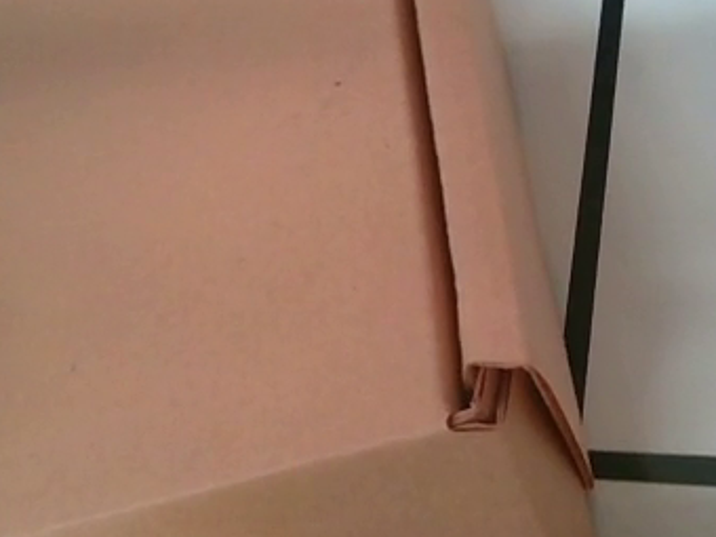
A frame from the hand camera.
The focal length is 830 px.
Report the depth value at the point at (211,43). Around 11.6 centimetres
Please tell me the depth of the point at (489,194) as seen from the camera. Around 8.2 centimetres
Does the camera see the point at (603,76) at a greater distance than the point at (519,506)? (Y/N) Y
Check which of the point at (239,62) and the point at (13,504) is farther from the camera. The point at (239,62)
